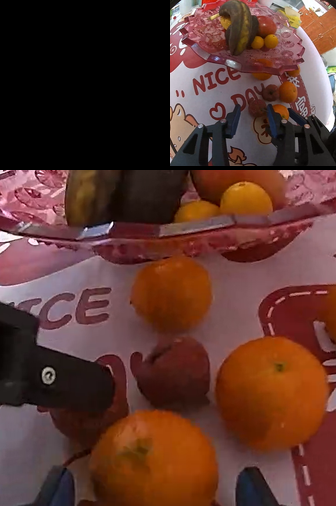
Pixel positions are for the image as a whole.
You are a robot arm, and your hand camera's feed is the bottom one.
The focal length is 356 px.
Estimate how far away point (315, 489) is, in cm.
12.8
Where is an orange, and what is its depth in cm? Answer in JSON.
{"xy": [154, 470], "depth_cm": 10.8}
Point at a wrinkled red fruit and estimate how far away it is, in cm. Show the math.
Pixel: (174, 371)
Edges: (137, 388), (210, 363)
Apparent size = sqrt((210 - 137)^2 + (388 - 363)^2) = 77 px
Physical size: about 3.2 cm
Distance = focal length * physical size / apparent size = 356 * 3.2 / 77 = 14.8 cm
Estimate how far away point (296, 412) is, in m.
0.118
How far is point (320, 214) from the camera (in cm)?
11.9
